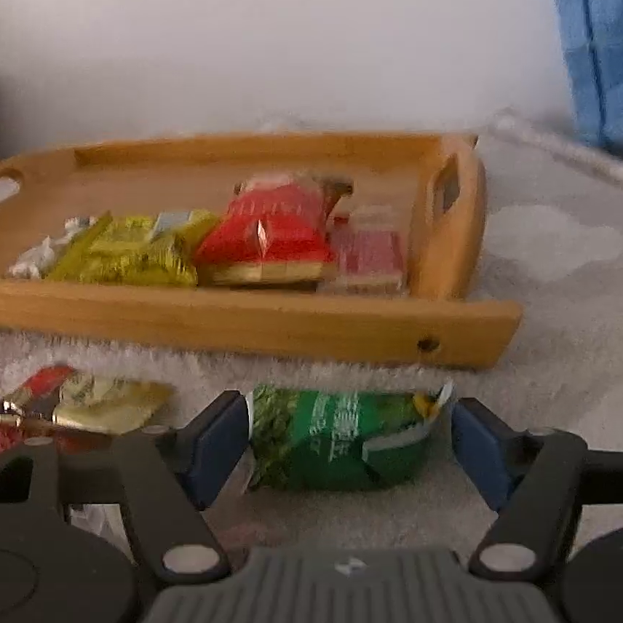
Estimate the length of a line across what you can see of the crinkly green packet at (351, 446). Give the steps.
Actual size ≈ 3.0 cm
Endpoints: (351, 391), (351, 492)
Size in pixels = 492 − 391 = 101 px
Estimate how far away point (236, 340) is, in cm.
20.0
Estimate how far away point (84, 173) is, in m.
0.419
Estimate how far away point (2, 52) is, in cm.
64.7
